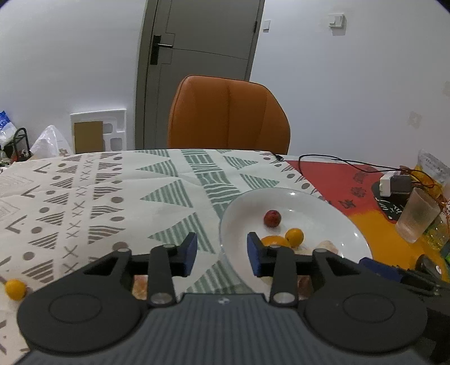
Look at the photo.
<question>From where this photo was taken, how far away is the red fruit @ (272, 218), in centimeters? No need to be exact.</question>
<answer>Approx. 28 cm.</answer>
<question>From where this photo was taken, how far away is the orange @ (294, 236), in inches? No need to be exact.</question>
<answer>Approx. 10 in.</answer>
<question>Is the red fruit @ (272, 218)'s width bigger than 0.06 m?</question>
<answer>No.</answer>
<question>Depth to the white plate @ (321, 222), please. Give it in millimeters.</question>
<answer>Approx. 291 mm.</answer>
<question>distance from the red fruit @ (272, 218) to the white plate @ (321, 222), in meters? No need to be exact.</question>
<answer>Approx. 0.08 m.</answer>
